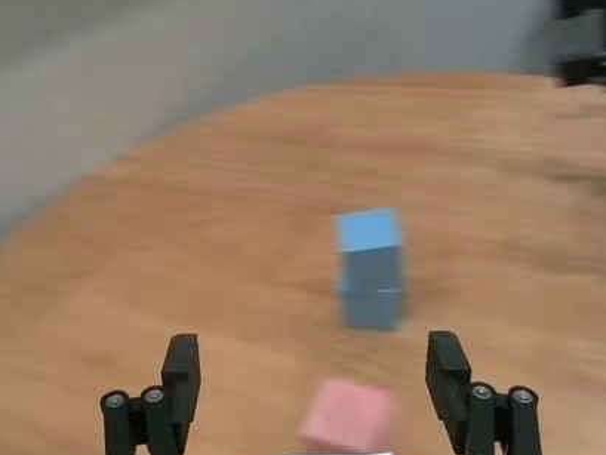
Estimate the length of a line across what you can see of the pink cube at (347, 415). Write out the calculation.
Actual span ≈ 3.3 cm
Endpoints: (309, 412), (388, 420)
Span in the image = √((388 − 309)² + (420 − 412)²) = 79 px
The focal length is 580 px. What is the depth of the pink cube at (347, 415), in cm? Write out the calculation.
Depth = focal length × actual span / span in the image = 580 × 3.3 / 79 = 24.2 cm
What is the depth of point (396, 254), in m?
0.285
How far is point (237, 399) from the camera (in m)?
0.298
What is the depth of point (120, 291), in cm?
38.8
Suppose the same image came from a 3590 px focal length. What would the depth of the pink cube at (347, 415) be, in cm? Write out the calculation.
Depth = focal length × actual span / span in the image = 3590 × 3.3 / 79 = 150.0 cm
